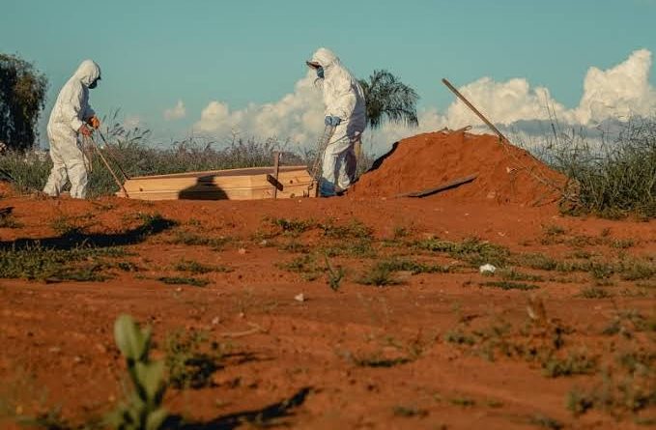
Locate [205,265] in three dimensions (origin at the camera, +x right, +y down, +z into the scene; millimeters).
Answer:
(-1042, 426, 8852)

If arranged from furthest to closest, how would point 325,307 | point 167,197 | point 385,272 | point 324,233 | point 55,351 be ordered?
point 167,197 → point 324,233 → point 385,272 → point 325,307 → point 55,351

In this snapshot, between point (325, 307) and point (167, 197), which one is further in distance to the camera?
point (167, 197)

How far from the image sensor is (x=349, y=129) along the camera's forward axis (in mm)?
16812

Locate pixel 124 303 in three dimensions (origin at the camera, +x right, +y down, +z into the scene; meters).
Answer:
(-1.17, 0.51, 5.98)

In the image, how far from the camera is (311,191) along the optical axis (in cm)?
1530

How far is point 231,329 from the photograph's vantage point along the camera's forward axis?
17.1 ft

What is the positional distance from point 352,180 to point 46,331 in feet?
42.5

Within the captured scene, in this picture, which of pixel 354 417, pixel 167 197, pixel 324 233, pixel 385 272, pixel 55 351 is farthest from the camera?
pixel 167 197

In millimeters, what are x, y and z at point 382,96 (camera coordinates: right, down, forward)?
(1223, -2685, 23562)

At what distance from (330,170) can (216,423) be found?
13.1 meters

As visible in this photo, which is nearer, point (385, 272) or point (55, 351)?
point (55, 351)

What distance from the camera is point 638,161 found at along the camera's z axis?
1344 centimetres

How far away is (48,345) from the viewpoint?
4.74 metres

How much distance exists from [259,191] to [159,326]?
9.94 meters

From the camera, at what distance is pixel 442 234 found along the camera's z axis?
11891mm

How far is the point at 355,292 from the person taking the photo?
22.7ft

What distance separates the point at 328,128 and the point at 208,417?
12944 millimetres

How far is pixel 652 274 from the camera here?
8430mm

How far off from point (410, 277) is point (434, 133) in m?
9.16

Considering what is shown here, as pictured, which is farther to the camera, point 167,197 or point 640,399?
point 167,197

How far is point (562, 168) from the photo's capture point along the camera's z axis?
1419 cm

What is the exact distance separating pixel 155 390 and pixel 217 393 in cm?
68
